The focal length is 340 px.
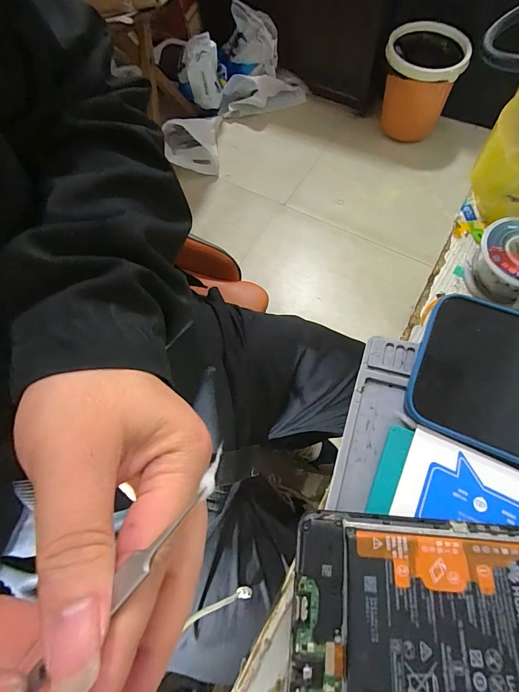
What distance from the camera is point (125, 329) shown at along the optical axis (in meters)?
0.175

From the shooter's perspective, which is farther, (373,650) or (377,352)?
(377,352)

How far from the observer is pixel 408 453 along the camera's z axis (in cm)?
18.1

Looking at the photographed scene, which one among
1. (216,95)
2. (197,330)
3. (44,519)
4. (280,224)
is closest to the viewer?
(44,519)

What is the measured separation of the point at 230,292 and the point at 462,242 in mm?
436

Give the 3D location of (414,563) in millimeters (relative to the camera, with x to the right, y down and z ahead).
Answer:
(71, 96, 155)

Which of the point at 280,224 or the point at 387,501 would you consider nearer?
the point at 387,501

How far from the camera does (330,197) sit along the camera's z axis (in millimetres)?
1197

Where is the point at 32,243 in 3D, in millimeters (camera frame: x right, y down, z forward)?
(-106, -51, 174)

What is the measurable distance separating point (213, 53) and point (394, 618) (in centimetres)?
154.6

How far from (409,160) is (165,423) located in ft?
4.928

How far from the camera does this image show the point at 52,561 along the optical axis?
127 millimetres

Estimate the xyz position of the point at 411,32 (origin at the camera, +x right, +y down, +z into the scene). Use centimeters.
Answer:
(56.7, -117.3, 109.6)

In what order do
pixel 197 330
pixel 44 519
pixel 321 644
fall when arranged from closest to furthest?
pixel 44 519 < pixel 321 644 < pixel 197 330

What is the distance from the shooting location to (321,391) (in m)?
0.466

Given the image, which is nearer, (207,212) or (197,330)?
(197,330)

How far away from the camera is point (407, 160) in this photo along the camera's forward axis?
1254 millimetres

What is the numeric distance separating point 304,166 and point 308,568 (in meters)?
1.395

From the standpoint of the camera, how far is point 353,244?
112.5cm

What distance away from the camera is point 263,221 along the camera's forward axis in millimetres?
1169

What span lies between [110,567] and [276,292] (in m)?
0.992

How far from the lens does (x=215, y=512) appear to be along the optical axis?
1.177 feet

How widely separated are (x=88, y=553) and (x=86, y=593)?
0.011 metres
